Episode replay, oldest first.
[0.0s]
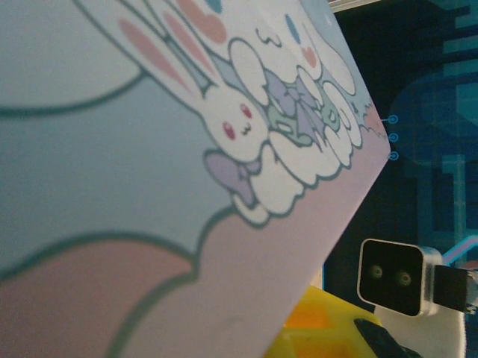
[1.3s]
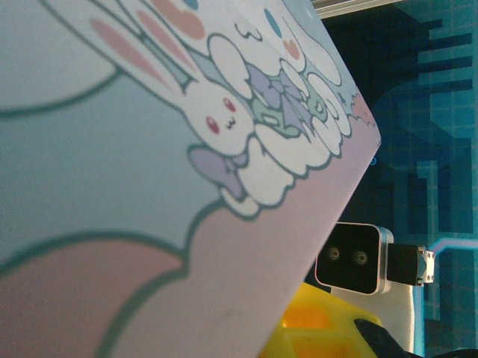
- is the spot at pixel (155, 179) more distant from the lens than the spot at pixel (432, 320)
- No
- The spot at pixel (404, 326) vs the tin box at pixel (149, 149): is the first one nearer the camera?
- No
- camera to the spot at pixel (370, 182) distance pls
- About 59.6 centimeters
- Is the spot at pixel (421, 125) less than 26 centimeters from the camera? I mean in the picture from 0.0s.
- No
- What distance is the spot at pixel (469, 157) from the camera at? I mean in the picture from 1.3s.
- About 52.8 centimeters
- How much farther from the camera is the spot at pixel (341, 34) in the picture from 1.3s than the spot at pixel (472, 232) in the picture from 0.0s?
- 12.5 centimeters
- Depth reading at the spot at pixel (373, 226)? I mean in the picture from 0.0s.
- About 58.9 centimeters
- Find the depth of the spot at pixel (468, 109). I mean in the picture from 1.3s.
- About 53.3 centimeters
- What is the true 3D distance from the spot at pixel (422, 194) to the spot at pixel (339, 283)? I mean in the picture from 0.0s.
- About 24.5 centimeters
